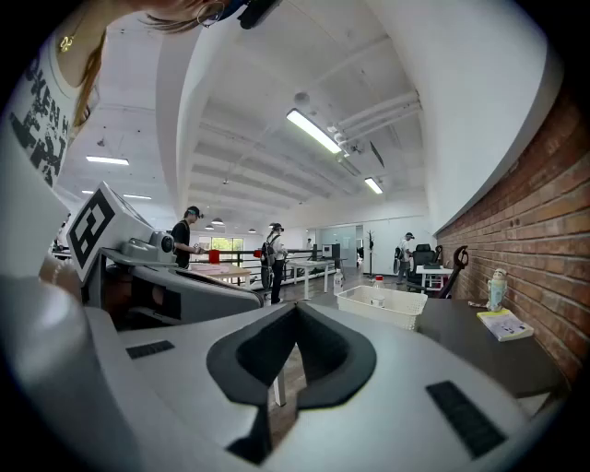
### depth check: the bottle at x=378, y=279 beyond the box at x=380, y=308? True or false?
true

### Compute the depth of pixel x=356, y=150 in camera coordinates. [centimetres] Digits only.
218

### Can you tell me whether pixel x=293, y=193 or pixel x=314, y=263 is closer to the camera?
pixel x=314, y=263

